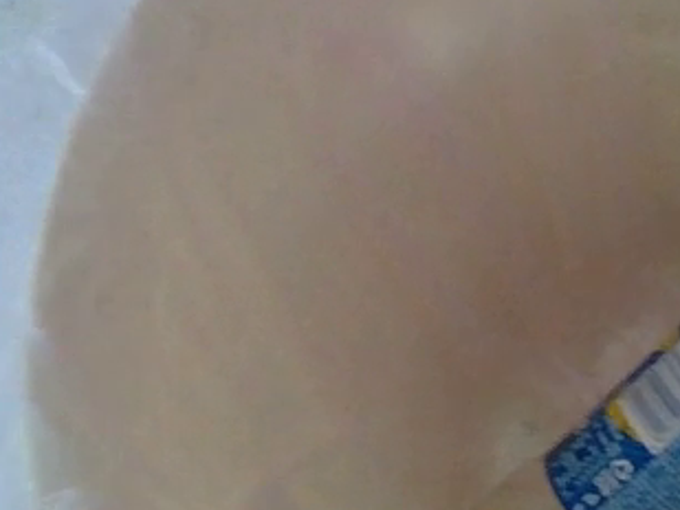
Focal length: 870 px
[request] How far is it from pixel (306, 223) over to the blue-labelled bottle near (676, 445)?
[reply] 14.6cm
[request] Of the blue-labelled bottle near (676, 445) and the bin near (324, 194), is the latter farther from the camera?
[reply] no
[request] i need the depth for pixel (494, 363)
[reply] 39.8cm
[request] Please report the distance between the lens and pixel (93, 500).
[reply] 13.7cm
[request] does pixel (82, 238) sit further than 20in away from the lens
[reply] no
